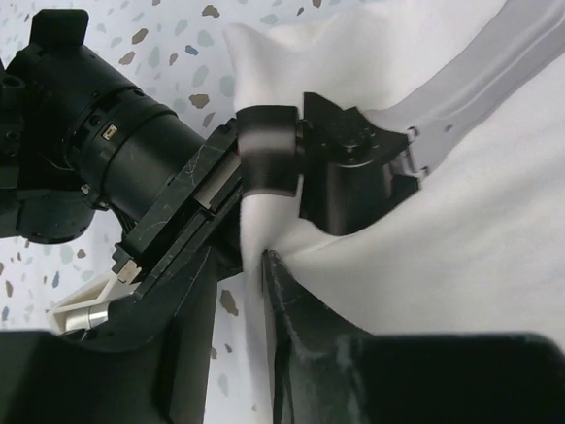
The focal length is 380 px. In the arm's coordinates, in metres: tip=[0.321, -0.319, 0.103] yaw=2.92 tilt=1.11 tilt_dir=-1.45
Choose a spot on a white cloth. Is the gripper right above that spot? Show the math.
White cloth: pixel (466, 258)
Where the gripper would land: (284, 256)
Error right in the image ~ 0.073 m
Error up in the image ~ -0.001 m
Image right, in the arm's axes = (cos(yaw), sin(yaw)) = (cos(2.92), sin(2.92)) = (-0.976, 0.220)
Image up, in the arm's axes = (-sin(yaw), cos(yaw)) = (-0.220, -0.976)
Move = error right * image right + error up * image up = 0.073 * (-0.976, 0.220) + (-0.001) * (-0.220, -0.976) = (-0.071, 0.017) m
Goal = tip + move = (0.321, -0.319) + (-0.071, 0.017) = (0.250, -0.302) m
Distance to move = sqrt((-0.071)**2 + 0.017**2) = 0.073 m
Lined up (within 0.02 m)? 0.073 >= 0.02, so no
